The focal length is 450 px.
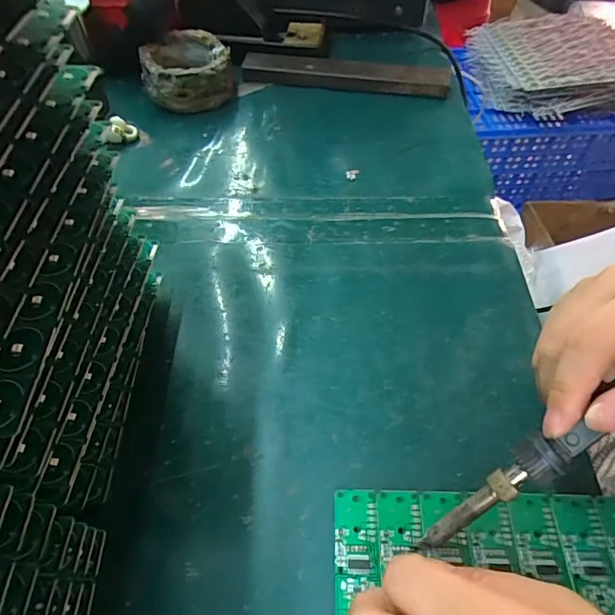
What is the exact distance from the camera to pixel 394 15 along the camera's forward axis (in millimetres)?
497

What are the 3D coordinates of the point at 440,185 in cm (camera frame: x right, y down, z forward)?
(11.1, -10.2, 37.5)

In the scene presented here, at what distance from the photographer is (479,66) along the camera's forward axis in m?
0.972

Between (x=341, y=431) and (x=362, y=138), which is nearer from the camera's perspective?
(x=341, y=431)

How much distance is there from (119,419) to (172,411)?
29mm

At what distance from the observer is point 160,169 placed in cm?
38.5

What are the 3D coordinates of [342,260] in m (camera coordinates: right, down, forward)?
(0.026, -0.034, 0.329)

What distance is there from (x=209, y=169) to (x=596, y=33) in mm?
1048

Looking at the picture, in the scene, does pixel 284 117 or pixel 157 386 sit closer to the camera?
pixel 157 386

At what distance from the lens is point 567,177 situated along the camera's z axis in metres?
1.050

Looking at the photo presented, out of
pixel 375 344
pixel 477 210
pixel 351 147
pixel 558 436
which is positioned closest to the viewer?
pixel 558 436

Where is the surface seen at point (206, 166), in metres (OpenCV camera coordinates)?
(-0.088, -0.123, 0.389)

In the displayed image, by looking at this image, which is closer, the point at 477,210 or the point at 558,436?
the point at 558,436

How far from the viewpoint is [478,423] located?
26.0 centimetres

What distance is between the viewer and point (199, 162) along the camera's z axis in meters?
0.391

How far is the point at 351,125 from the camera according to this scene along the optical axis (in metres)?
0.424

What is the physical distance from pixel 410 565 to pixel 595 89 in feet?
3.518

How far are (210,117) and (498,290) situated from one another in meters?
0.301

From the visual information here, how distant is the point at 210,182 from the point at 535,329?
0.272 metres

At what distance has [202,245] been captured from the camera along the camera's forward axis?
335 millimetres

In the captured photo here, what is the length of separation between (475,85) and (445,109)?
0.654 m

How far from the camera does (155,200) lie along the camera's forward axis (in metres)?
0.363

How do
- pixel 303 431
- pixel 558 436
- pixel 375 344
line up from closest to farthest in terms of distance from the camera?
1. pixel 558 436
2. pixel 303 431
3. pixel 375 344
